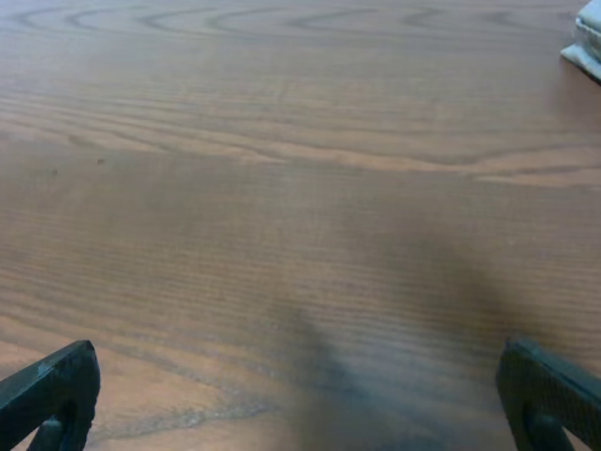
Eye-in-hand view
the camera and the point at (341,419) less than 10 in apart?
Yes.
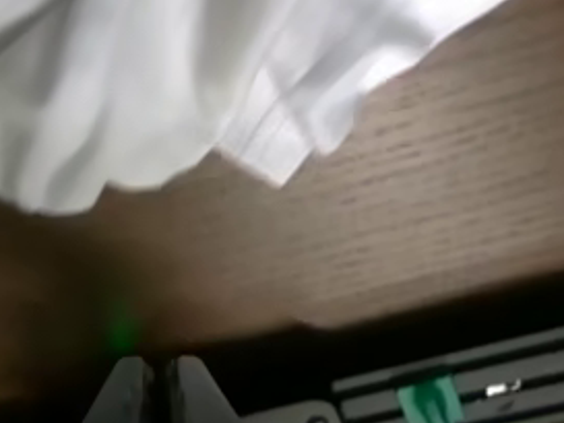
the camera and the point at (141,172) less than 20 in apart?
Yes.
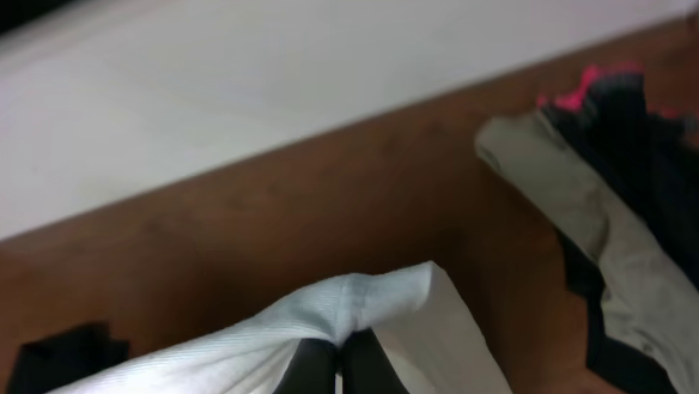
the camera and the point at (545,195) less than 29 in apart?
Yes.
